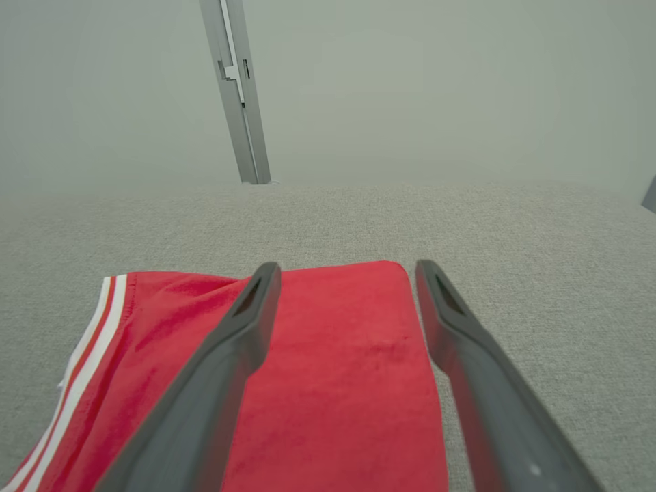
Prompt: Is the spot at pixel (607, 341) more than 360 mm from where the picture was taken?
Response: No

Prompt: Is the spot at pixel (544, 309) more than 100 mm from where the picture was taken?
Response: Yes

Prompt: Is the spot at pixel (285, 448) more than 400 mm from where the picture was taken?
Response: No

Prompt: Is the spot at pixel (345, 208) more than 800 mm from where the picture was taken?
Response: No

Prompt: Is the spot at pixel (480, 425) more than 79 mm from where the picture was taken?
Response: No

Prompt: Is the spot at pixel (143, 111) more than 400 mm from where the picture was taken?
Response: Yes

